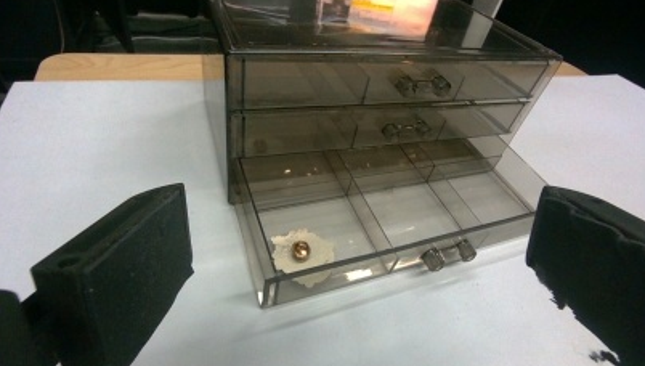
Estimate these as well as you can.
Depth to point [539, 257], please. 3.2 inches.
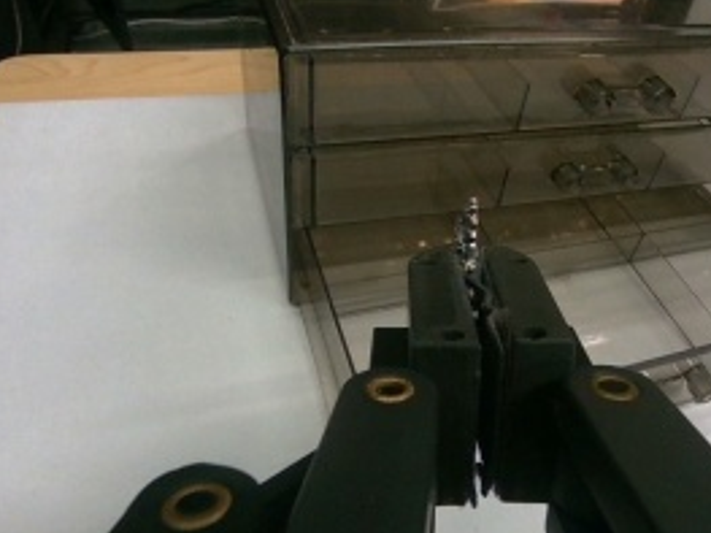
Depth to point [66, 466], please. 7.3 inches.
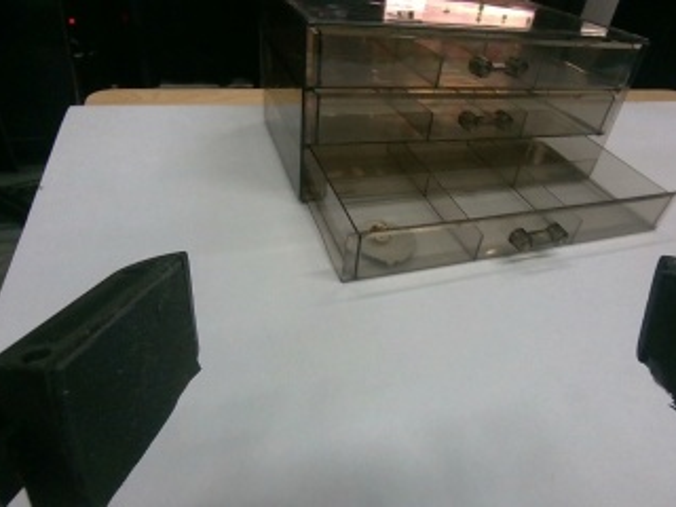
Depth to point [472, 393], please. 7.4 inches.
